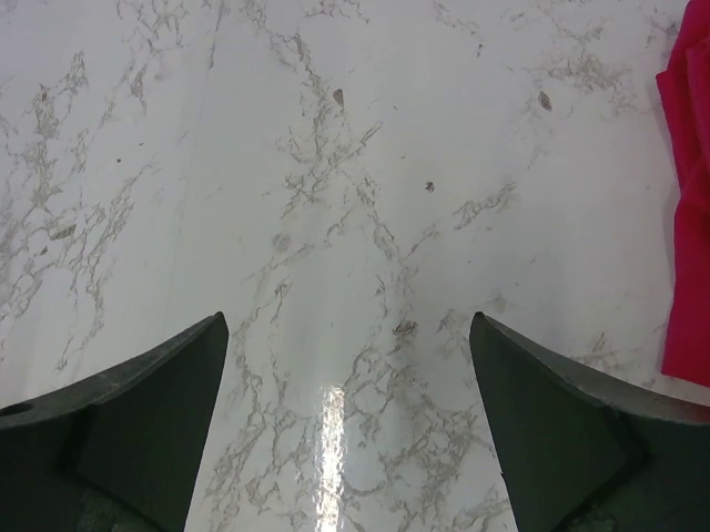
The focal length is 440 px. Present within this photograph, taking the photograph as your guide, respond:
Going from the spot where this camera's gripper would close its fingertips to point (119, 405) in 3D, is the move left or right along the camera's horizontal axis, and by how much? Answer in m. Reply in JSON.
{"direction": "left", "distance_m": 0.043}

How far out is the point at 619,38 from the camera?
0.241 m

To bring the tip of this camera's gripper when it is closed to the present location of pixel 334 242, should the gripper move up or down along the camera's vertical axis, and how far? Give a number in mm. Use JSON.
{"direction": "up", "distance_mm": 36}

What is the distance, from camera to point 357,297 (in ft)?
0.806

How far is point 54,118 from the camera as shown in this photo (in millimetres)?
383

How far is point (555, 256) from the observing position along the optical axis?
0.718ft

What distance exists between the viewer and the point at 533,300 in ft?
0.709

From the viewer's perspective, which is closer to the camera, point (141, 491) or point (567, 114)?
point (141, 491)

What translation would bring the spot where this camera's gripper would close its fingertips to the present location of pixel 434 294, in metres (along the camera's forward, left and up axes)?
(0.083, -0.045, 0.006)

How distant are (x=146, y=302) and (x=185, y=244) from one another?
0.047 metres

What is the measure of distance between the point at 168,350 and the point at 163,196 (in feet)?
0.767

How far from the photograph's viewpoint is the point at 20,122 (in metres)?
0.397

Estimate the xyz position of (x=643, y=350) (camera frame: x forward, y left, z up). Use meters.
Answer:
(0.195, -0.132, -0.038)

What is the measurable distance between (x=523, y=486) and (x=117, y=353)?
26.9 centimetres

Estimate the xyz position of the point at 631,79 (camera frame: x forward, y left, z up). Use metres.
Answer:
(0.232, -0.151, 0.102)

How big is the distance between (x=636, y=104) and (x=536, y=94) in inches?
1.99

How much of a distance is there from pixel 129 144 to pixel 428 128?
0.237 m

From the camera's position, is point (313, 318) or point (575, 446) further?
point (313, 318)

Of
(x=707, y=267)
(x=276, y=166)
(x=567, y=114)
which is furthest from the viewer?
(x=276, y=166)

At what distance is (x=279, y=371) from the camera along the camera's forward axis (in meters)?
0.248

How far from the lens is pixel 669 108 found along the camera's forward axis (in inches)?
8.27

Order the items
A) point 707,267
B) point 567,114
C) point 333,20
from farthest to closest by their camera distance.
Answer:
point 333,20 → point 567,114 → point 707,267

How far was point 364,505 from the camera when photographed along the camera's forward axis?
214 millimetres

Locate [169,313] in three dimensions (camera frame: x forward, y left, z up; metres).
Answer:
(0.283, 0.121, -0.030)

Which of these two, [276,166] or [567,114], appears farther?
[276,166]

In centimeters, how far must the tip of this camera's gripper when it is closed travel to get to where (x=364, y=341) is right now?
9.1

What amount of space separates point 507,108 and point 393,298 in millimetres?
129
